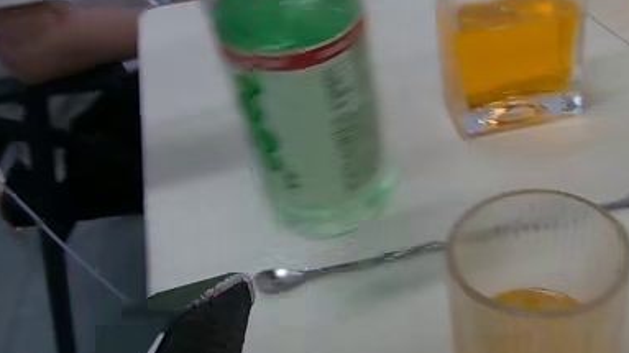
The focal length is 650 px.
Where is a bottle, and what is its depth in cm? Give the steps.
Position in the image: (284, 4)
Edges: (227, 65), (366, 45)
Size in pixels = sqrt((366 - 227)**2 + (65 - 45)**2) = 140 px
Actual size ~ 6.5 cm
Distance from the camera = focal length * actual size / size in pixels = 650 * 6.5 / 140 = 30.2 cm
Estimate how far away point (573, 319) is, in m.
0.232
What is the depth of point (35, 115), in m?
0.885
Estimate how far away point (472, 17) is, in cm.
41.9
